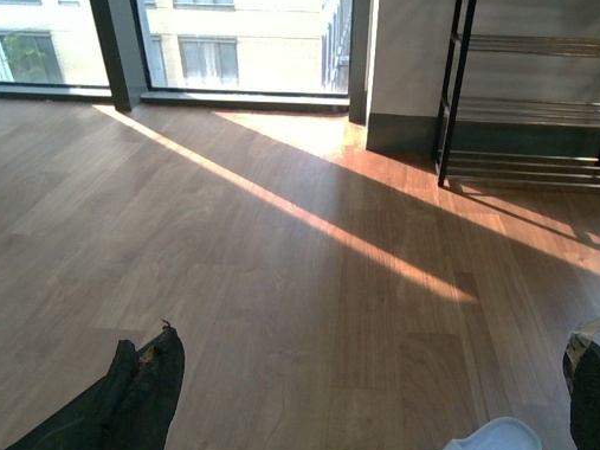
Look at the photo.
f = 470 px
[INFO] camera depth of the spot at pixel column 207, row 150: 141.3 centimetres
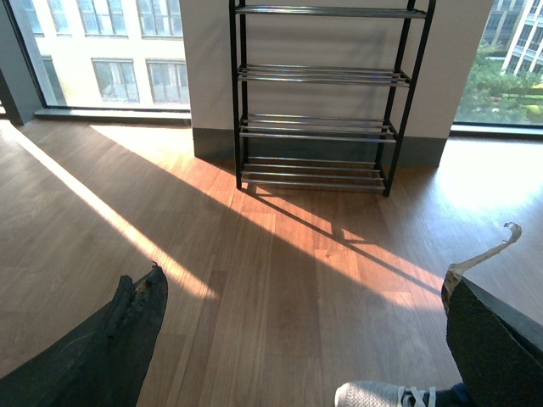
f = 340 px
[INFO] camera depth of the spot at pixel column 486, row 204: 102.5 centimetres
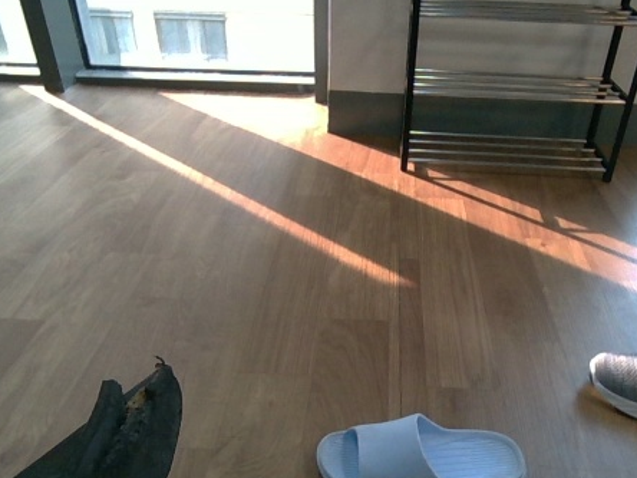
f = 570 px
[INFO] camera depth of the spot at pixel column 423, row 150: 144.0 centimetres
